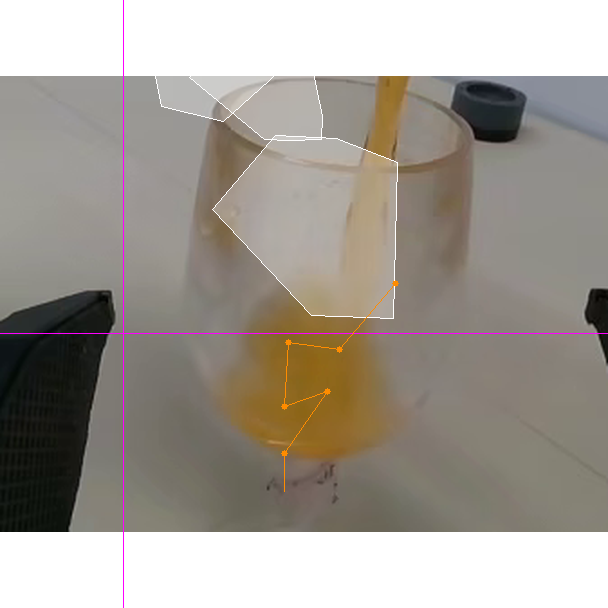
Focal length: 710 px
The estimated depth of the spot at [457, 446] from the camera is 32 centimeters.
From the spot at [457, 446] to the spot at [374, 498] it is 5 centimeters.
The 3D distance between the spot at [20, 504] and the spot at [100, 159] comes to 48 centimeters.
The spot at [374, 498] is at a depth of 29 centimeters.
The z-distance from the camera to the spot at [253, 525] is 28 centimeters.
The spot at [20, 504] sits 7 centimeters from the camera.
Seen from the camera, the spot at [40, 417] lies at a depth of 8 centimeters.
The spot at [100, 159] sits 52 centimeters from the camera.
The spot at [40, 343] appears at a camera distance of 8 centimeters.
